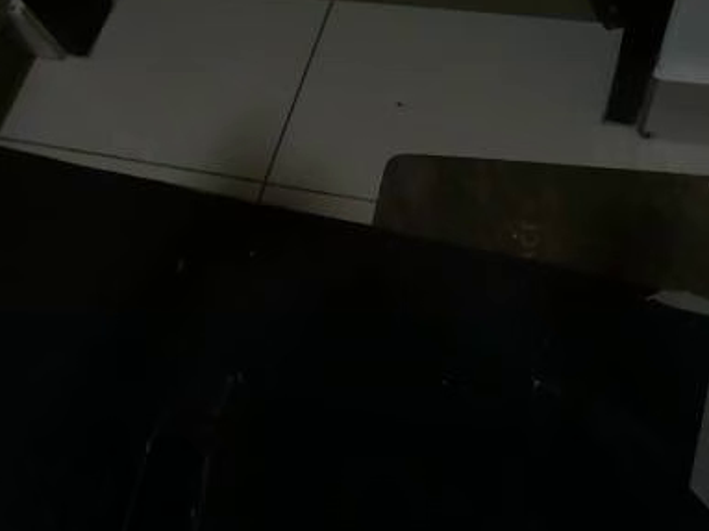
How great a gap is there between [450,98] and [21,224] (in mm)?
539

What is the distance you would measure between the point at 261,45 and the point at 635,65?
45.1 cm

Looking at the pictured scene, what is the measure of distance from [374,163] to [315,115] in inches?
4.03

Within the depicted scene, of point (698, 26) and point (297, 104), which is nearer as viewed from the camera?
point (698, 26)

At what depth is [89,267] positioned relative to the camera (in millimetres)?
864

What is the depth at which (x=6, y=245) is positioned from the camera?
0.896 metres

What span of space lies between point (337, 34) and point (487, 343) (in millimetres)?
447

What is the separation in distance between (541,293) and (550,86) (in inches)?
9.97

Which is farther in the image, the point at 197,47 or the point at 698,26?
the point at 197,47

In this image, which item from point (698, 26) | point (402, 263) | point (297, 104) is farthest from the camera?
point (297, 104)

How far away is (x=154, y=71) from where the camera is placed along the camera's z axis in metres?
0.966

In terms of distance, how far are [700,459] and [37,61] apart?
0.922 metres

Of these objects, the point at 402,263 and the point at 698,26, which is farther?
the point at 402,263

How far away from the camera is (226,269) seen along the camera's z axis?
2.729ft

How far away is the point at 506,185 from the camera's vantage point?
31.93 inches

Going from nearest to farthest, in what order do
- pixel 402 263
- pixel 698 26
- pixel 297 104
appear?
pixel 698 26 < pixel 402 263 < pixel 297 104

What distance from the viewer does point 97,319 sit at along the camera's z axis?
83.4cm

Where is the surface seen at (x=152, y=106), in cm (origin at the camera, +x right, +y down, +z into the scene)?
(-25.5, -20.2, 94.3)

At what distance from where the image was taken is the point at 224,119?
91.8cm

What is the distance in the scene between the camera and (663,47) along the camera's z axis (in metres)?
0.698

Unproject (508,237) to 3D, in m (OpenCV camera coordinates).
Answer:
(0.159, -0.029, 0.785)

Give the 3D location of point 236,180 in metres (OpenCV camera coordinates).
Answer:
(-0.139, -0.101, 0.880)

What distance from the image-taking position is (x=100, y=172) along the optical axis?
91.3cm
